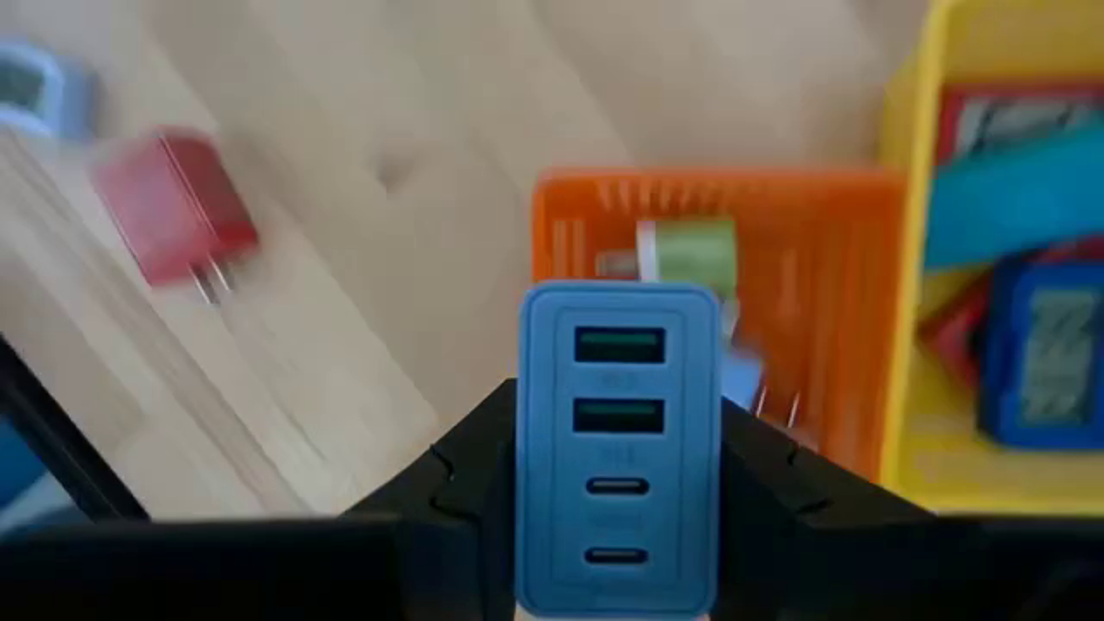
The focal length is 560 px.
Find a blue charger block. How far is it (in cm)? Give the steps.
Location: (620, 454)
Edges: (516, 451), (720, 451)
Apparent span = 720 - 516 = 204 px
Real span ≈ 2.8 cm
Distance = focal length · real span / apparent span = 560 · 2.8 / 204 = 7.7 cm
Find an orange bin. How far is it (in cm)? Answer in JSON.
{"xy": [825, 311], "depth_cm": 21.0}
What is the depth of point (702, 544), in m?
0.07
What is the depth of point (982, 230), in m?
0.18
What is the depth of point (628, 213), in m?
0.22
